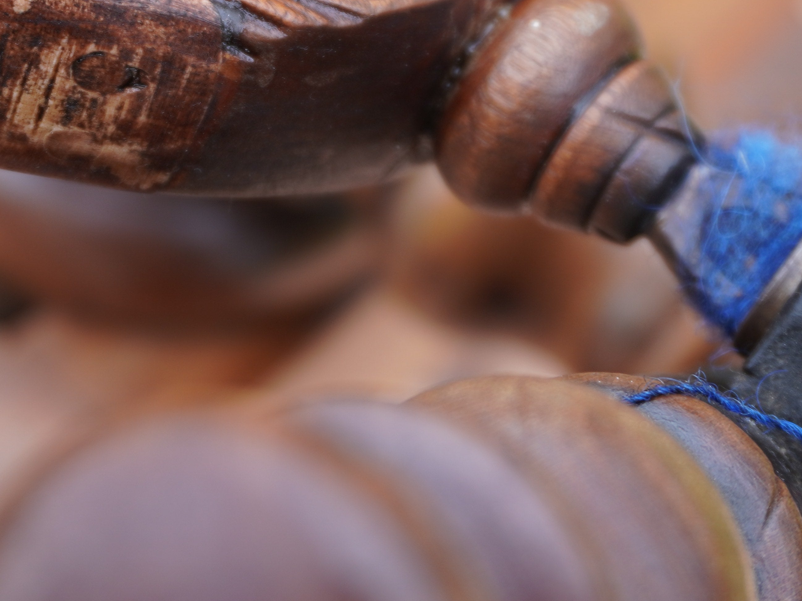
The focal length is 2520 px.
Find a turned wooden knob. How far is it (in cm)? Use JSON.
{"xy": [565, 117], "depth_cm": 26.2}
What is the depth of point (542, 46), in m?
0.26
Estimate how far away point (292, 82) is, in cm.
25.5
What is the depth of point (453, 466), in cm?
20.5
